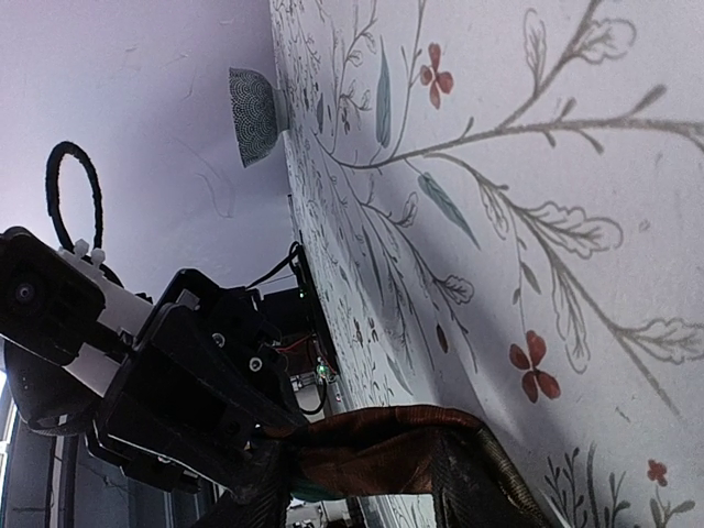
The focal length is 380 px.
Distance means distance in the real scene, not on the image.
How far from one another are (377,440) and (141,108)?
55.8 centimetres

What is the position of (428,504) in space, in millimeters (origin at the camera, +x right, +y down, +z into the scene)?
(35, 115, 150)

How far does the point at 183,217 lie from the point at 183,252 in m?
0.075

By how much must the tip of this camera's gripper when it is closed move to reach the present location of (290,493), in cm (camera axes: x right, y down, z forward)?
(-2.0, 1.7, 0.3)

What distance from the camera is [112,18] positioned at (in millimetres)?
366

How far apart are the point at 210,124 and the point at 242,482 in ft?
1.789

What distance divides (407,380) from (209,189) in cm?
53.0

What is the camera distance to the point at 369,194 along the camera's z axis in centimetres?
14.5

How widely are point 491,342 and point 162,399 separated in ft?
0.392

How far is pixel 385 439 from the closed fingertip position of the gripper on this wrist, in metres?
0.009

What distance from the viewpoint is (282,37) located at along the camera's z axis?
30.8cm

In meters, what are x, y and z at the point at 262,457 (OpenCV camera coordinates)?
(-0.022, 0.047, 0.080)

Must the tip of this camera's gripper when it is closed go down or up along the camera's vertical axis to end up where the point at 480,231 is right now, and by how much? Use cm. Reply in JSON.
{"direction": "up", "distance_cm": 5.8}

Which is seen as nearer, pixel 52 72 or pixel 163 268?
pixel 52 72

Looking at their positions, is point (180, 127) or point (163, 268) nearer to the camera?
point (180, 127)

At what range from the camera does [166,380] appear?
12.6cm

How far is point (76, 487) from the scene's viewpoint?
2.137 metres

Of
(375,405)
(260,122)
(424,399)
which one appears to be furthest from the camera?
(260,122)

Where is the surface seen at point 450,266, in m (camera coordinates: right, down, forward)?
(0.023, 0.001, 0.089)

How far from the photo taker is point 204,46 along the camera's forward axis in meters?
0.437

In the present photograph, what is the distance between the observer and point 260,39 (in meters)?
0.452

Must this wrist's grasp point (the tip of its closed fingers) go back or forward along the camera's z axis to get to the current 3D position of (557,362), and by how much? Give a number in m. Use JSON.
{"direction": "back", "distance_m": 0.039}

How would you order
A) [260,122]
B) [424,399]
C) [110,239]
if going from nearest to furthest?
[424,399] → [260,122] → [110,239]

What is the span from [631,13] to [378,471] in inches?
4.33

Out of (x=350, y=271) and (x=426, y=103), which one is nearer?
(x=426, y=103)

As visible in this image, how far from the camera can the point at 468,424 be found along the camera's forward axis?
0.287 feet

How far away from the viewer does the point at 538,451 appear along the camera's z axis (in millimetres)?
62
